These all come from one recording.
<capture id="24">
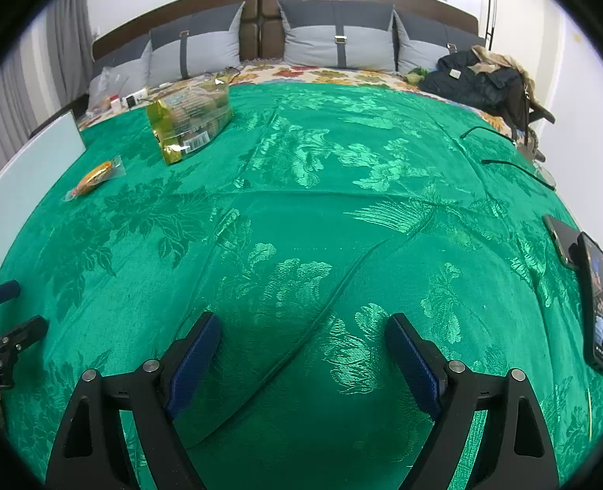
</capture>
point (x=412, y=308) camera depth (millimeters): 122
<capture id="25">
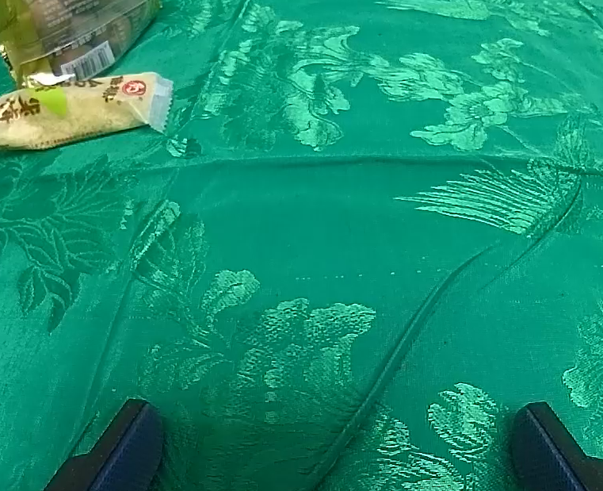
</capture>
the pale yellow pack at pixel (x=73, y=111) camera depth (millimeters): 197
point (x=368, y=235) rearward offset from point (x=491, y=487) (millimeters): 54
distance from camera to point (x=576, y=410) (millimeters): 111
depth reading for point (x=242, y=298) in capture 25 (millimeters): 142
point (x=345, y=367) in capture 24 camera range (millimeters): 104
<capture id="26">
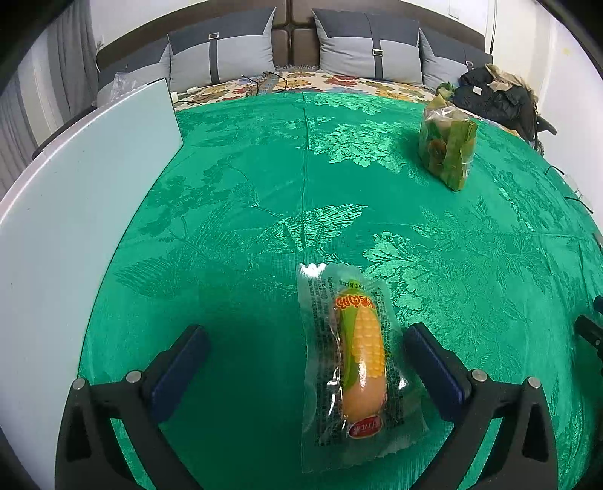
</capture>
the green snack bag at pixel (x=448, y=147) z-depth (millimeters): 164
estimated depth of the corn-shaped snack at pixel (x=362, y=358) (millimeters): 81
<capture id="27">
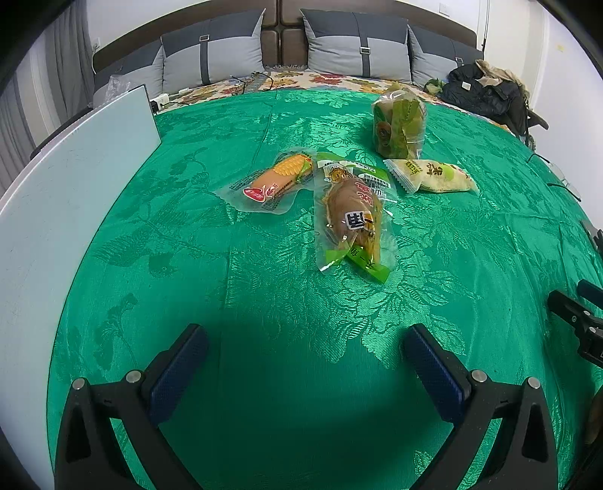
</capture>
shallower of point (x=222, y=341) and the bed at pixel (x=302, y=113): point (x=222, y=341)
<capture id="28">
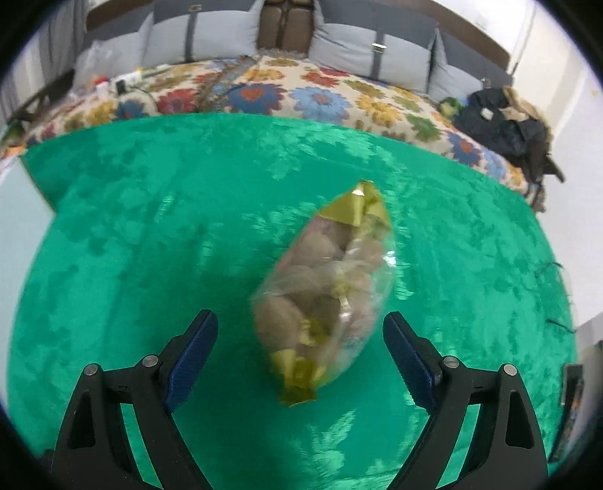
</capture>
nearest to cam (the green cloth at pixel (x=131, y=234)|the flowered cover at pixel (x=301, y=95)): green cloth
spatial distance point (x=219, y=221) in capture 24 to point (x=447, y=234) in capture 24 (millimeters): 168
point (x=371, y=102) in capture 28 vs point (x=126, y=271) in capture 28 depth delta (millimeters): 411
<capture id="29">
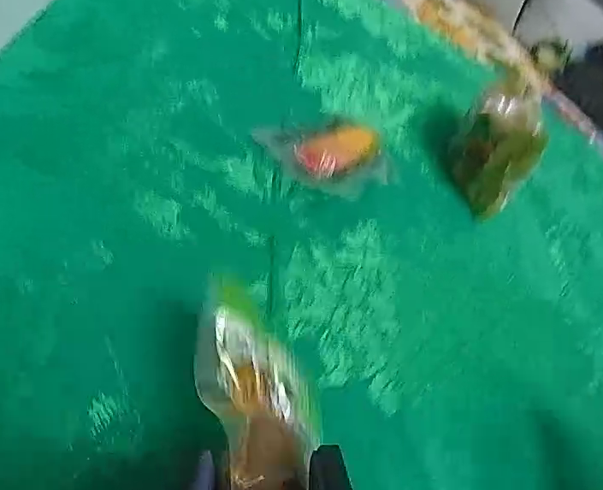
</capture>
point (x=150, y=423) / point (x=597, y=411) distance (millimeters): 296
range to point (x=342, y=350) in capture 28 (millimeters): 89
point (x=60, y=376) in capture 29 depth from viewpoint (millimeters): 158
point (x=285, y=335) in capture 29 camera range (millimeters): 214
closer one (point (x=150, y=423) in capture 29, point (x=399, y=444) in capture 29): point (x=150, y=423) in capture 29
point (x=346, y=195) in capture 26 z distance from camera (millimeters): 175
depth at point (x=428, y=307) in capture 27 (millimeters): 119
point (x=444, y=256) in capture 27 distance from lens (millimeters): 140
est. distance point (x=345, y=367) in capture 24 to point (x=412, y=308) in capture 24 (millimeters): 51
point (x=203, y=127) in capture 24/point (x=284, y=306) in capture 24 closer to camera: point (x=284, y=306) in capture 24
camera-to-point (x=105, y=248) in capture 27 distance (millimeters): 146
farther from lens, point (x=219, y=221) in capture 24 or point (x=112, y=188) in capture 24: point (x=112, y=188) in capture 24
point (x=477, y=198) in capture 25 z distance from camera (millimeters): 164
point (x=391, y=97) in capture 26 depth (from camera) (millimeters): 619
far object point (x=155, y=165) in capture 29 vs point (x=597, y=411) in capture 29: point (x=597, y=411) in capture 29
